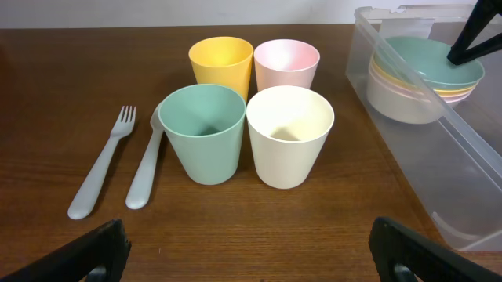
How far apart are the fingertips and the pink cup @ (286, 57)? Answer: Approximately 280 mm.
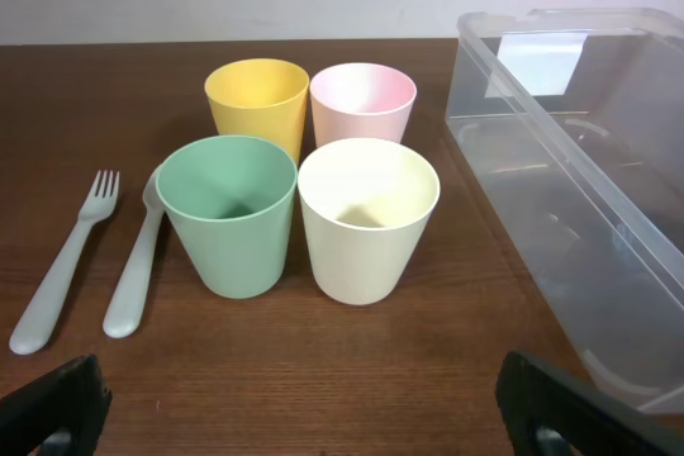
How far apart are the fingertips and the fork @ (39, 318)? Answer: Approximately 229 mm.
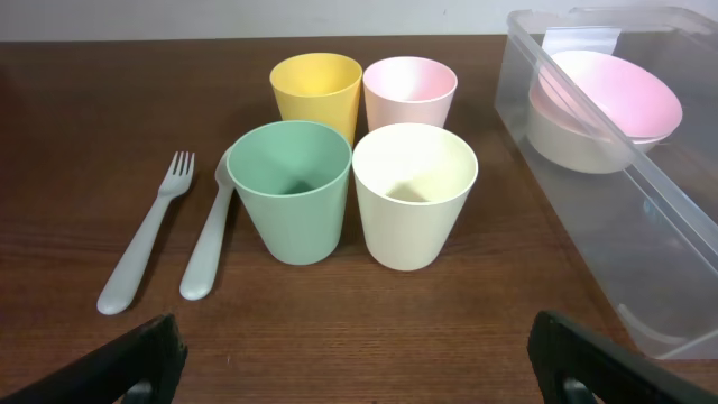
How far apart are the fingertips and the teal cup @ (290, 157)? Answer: Approximately 195 mm.
